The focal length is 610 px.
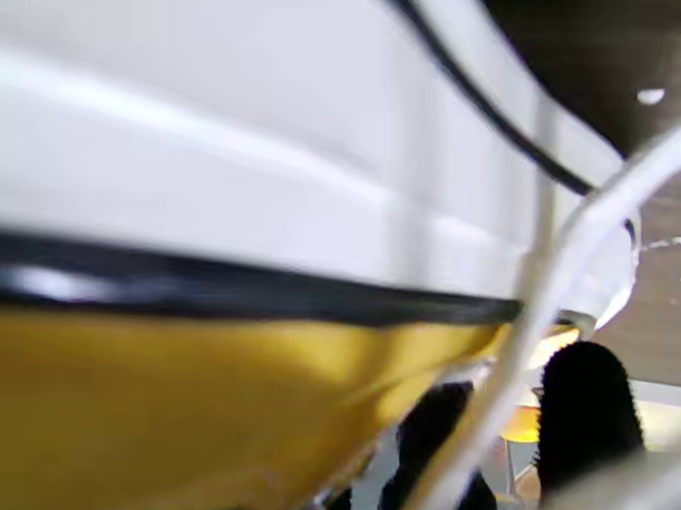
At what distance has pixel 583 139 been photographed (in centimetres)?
12.5

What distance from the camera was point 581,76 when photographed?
10.9 cm

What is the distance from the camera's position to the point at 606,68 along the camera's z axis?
10.6 centimetres

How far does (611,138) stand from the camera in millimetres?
129

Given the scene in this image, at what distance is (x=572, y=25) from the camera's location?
0.097 meters
